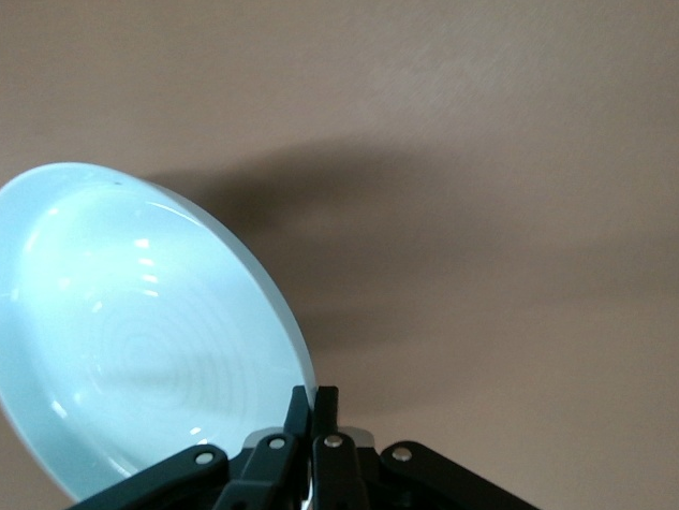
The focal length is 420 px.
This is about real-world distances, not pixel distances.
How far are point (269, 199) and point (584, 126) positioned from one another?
0.609 ft

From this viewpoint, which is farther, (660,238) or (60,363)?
(660,238)

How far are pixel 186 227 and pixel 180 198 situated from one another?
0.051 feet

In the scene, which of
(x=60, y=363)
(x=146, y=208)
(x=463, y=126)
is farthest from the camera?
(x=463, y=126)

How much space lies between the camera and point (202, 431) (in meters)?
0.188

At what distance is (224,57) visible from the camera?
23.4 cm

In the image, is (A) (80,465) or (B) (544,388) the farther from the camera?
(B) (544,388)

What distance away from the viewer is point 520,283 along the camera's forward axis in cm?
25.9

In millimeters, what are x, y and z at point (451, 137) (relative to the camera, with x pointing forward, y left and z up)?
(237, -64, 67)

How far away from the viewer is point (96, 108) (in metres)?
0.249

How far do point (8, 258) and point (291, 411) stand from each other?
0.145 meters

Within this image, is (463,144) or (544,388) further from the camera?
(544,388)

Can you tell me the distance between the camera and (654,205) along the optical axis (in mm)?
239

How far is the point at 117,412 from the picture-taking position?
0.199 m

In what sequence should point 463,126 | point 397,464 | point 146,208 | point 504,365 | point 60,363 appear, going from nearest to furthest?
point 397,464
point 146,208
point 60,363
point 463,126
point 504,365

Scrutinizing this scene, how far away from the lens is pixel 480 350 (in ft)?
0.903

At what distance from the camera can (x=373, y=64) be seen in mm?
229

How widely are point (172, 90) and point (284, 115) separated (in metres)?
0.068

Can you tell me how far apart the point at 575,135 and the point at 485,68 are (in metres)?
0.064

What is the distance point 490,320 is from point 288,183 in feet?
0.513

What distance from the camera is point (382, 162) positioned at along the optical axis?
0.803ft

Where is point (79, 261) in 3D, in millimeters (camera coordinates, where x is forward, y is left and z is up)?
(180, 113, -3)

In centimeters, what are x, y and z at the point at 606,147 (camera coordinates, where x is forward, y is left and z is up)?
(23.2, -15.1, 6.1)
